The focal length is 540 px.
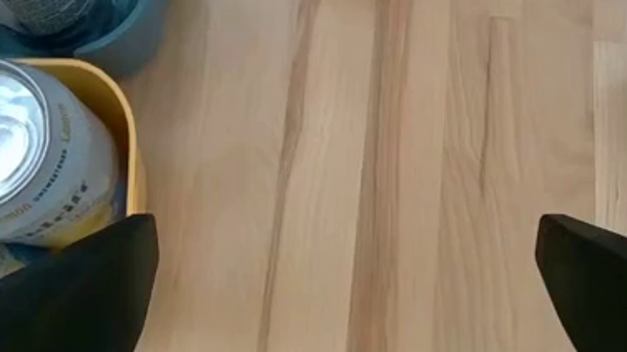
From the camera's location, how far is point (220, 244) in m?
0.30

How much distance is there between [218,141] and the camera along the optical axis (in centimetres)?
30.7

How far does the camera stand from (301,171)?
0.31 metres

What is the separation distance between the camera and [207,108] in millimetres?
310

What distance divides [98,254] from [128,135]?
16.7 centimetres

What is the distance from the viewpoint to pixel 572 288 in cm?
10.4

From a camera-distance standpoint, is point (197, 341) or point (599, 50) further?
point (599, 50)

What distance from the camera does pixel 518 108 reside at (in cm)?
32.5

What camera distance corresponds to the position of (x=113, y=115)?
24.0 cm

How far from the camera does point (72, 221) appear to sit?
0.690 ft

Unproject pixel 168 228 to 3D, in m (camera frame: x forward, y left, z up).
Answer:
(0.297, 0.080, -0.028)

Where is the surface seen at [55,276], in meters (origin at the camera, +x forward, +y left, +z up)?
(0.077, 0.037, -0.014)

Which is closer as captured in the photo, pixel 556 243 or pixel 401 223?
pixel 556 243

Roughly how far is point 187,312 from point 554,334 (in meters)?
0.20

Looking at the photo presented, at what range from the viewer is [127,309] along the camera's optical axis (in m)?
0.09

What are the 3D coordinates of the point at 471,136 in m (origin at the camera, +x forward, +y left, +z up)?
(0.320, -0.093, 0.023)

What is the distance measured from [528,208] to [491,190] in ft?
0.08

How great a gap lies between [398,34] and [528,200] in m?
0.12

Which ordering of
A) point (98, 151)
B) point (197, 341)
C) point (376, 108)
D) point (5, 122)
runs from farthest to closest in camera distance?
point (376, 108) → point (197, 341) → point (98, 151) → point (5, 122)

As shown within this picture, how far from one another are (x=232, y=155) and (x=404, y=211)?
0.10 meters

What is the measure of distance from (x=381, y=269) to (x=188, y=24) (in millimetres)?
183

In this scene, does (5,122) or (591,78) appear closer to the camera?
(5,122)

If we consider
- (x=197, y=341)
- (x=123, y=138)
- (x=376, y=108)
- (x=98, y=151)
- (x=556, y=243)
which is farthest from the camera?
(x=376, y=108)
